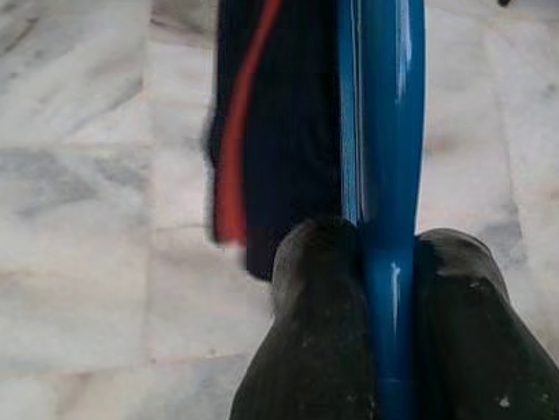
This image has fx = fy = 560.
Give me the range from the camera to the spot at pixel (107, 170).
92 cm.

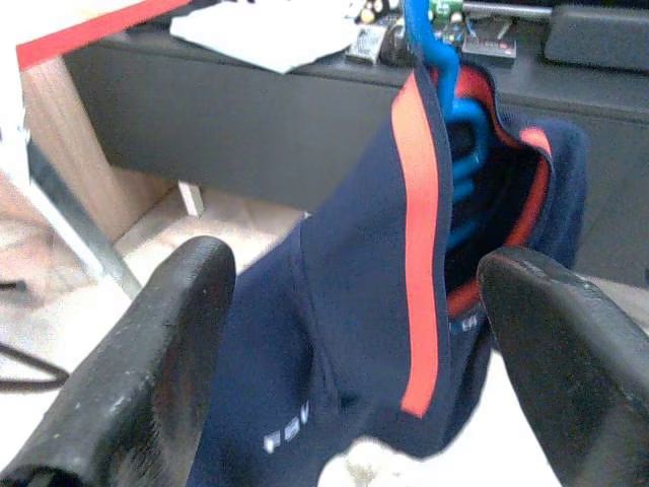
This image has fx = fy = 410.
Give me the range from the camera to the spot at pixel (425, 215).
13 cm.

